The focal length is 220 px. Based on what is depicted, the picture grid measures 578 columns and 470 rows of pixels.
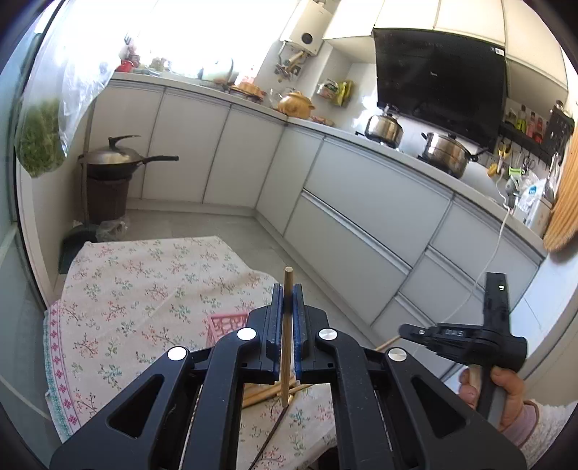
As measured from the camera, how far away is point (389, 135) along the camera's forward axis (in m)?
1.06

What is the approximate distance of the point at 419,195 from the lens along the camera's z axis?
0.72 metres

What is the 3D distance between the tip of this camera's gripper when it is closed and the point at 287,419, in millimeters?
323

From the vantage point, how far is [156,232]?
1035 millimetres

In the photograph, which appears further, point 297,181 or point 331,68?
point 331,68

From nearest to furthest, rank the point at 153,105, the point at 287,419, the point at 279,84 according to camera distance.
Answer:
1. the point at 287,419
2. the point at 153,105
3. the point at 279,84

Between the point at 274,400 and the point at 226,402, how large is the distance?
1.206ft

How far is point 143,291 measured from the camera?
40.2 cm

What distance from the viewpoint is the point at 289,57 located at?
1461 mm

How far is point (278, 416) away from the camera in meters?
0.29

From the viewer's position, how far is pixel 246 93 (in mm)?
1223

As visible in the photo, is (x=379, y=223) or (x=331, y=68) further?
(x=331, y=68)

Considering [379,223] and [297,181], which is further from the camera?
[297,181]

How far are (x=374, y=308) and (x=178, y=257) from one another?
0.78 meters

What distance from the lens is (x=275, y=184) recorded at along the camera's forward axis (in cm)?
141.5

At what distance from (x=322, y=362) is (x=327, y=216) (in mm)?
1040

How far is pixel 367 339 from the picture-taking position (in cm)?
91.4

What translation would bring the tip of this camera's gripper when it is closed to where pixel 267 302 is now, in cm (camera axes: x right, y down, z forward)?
(-5.6, 13.4, 42.0)

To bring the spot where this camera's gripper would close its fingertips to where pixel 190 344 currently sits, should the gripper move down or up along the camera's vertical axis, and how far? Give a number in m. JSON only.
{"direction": "down", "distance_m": 0.172}

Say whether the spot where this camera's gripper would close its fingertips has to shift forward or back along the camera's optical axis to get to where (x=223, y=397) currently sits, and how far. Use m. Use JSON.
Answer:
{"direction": "back", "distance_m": 0.082}

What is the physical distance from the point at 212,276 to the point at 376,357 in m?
0.53

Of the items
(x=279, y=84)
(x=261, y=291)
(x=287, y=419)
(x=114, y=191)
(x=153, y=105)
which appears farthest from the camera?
(x=279, y=84)

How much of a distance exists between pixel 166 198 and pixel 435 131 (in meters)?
1.72

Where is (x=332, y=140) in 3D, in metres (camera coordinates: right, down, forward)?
(0.221, -0.487, 1.049)

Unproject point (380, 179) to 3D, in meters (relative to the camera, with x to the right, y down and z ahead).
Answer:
(0.381, -0.239, 0.854)

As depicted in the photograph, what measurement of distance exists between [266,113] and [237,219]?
740 mm

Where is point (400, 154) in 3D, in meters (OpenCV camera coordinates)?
(0.438, -0.319, 0.754)
